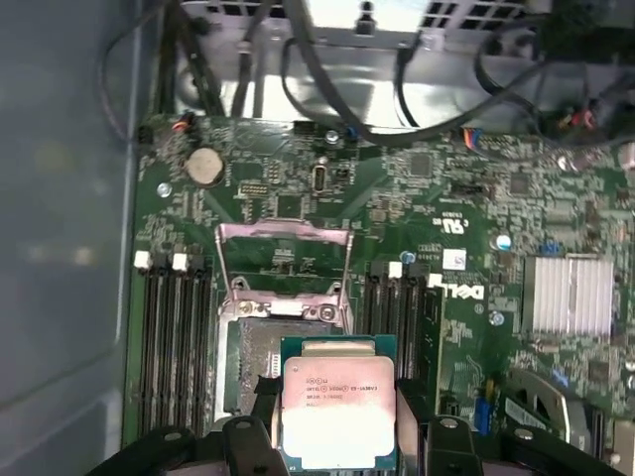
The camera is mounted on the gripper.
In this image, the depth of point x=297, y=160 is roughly 23 centimeters.
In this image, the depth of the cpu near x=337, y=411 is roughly 15 centimeters.
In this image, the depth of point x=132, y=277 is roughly 23 centimeters.
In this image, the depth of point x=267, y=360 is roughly 22 centimeters.
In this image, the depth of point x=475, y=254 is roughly 23 centimeters.
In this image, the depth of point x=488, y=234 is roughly 23 centimeters.
